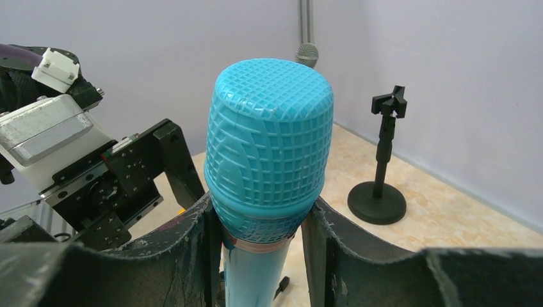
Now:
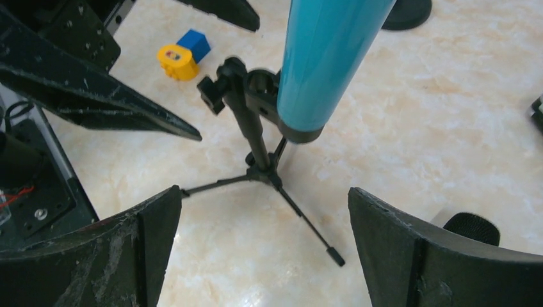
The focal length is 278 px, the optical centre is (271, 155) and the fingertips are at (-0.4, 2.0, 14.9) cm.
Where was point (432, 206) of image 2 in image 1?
out of view
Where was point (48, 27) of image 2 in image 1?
[84, 231]
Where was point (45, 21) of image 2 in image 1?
[84, 227]
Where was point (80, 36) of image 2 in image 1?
[103, 234]
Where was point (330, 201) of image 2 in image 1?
out of view
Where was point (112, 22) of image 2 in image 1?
[132, 220]
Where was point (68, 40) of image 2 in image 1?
[93, 237]
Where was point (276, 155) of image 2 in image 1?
out of view
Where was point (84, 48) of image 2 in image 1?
[103, 240]
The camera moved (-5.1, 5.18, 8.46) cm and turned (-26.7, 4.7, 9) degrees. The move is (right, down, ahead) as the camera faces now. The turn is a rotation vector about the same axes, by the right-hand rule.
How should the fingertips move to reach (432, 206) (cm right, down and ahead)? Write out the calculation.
Same point in image 1: out of view, so can't triangulate
Depth ~ 30.3 cm
Right of the camera ~ 17.7 cm
Down from the camera ~ 5.7 cm
From the fingertips = (right, down, depth) - fingertips = (17.7, 5.7, 30.3) - (-0.4, 2.0, 14.9) = (18.1, 3.7, 15.4) cm
Is that point where the fingertips would close? no
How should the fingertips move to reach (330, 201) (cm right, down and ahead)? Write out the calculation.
Same point in image 1: out of view, so can't triangulate
Depth ~ 32.1 cm
Right of the camera = (x - centre x) * depth / focal length = (330 - 271) * 32.1 / 278 = 6.8 cm
Down from the camera = (y - centre y) * depth / focal length = (201 - 155) * 32.1 / 278 = 5.3 cm
From the fingertips = (right, down, depth) - fingertips = (6.8, 5.3, 32.1) - (-0.4, 2.0, 14.9) = (7.2, 3.3, 17.2) cm
Is that point where the fingertips would close? no
